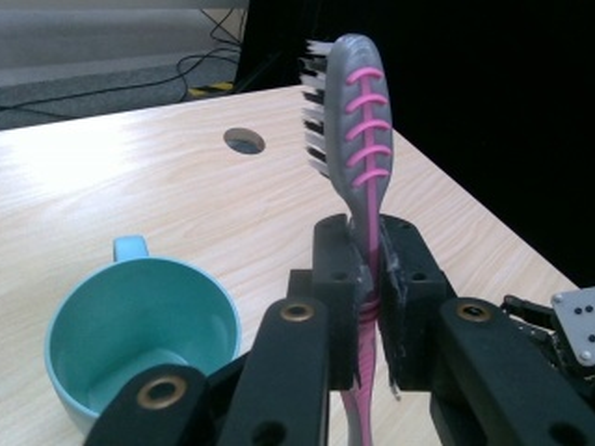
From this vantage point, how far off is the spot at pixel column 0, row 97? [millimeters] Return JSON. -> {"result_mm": 1297}
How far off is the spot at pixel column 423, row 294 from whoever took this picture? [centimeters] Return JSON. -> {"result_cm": 7.6}
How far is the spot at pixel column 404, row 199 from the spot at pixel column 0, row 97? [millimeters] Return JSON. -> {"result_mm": 1360}
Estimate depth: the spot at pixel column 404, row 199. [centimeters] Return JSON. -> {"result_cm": 50.5}
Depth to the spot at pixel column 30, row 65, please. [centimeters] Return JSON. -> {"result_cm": 142.6}
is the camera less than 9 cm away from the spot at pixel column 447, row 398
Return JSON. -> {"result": true}
